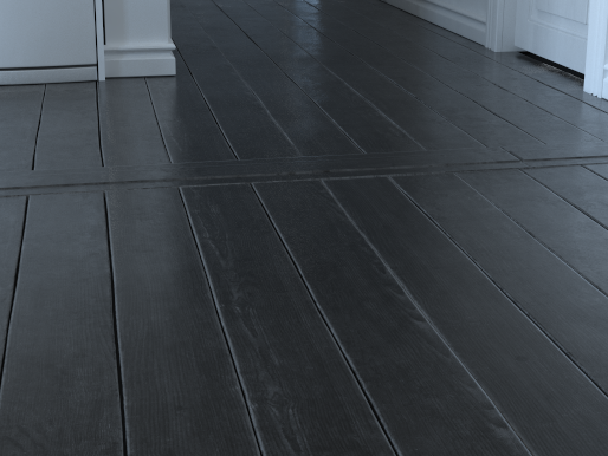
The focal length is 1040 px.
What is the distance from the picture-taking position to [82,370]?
1.59 m

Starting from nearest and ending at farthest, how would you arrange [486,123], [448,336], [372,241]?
[448,336] < [372,241] < [486,123]

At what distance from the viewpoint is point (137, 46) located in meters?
3.71

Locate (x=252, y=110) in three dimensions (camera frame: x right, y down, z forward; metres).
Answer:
(-0.16, -0.37, 3.25)

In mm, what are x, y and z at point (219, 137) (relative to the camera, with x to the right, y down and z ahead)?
(-239, -256, 2924)

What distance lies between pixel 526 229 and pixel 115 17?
2016 mm

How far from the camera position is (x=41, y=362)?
1.62 metres

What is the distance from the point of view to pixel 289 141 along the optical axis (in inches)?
114

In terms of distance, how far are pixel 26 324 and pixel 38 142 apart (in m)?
1.22

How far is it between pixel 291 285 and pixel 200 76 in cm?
200

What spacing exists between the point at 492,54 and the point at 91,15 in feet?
5.38

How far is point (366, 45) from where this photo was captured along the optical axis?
442 cm

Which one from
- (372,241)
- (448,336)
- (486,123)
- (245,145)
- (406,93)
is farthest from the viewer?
(406,93)

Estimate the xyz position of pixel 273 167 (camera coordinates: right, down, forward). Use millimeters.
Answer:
(-76, -155, 2625)

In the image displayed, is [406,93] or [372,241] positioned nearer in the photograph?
[372,241]

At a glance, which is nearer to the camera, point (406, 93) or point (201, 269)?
point (201, 269)

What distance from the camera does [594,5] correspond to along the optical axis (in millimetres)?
3423

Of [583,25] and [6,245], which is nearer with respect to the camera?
[6,245]

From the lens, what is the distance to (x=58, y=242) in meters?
2.12

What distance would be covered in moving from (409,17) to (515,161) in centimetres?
273

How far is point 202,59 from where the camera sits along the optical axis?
4098mm

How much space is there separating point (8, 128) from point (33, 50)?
0.65m

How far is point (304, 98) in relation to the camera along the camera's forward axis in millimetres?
3416
